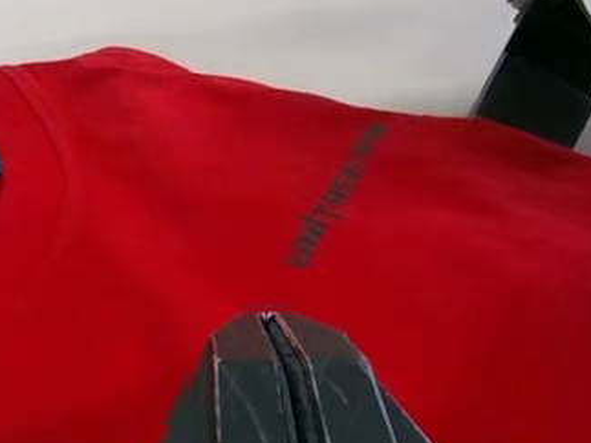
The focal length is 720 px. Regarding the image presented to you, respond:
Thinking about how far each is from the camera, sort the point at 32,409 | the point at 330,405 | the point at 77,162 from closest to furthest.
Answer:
the point at 330,405, the point at 32,409, the point at 77,162

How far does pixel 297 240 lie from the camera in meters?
0.159

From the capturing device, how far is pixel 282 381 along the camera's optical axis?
0.072m

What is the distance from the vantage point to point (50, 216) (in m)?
0.155

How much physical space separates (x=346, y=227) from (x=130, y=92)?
75mm

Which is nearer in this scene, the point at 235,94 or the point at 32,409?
the point at 32,409

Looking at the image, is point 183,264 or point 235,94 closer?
point 183,264

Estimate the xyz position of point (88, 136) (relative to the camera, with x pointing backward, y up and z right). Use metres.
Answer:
(-0.182, 0.022, -0.053)

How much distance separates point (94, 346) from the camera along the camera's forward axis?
5.04 inches

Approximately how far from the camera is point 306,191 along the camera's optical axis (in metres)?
0.174

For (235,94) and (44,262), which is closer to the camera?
(44,262)

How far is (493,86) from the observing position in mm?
236

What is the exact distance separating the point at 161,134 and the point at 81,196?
3.2 cm

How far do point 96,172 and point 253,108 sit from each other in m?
0.051

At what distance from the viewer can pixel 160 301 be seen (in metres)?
0.138

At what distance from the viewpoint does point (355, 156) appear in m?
0.188

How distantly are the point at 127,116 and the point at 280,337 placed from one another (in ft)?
0.400

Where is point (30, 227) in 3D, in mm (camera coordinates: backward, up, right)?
(-151, -1, -58)

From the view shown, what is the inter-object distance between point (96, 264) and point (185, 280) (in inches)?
0.75

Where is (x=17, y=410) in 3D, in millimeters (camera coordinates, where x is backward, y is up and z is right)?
(-115, -32, -47)

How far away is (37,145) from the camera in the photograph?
0.570ft

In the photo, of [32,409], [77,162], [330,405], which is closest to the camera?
[330,405]
